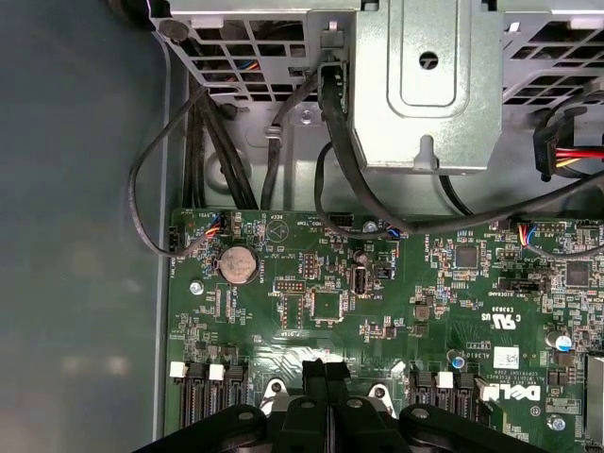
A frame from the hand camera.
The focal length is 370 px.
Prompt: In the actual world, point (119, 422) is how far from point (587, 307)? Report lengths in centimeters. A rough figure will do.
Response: 24 cm

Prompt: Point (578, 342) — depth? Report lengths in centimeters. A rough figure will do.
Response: 19 cm

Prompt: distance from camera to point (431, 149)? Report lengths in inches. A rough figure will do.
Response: 5 in

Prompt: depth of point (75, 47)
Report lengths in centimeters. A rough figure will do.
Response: 13 cm

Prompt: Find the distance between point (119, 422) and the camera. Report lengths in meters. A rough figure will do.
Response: 0.17 m

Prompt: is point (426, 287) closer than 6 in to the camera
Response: no

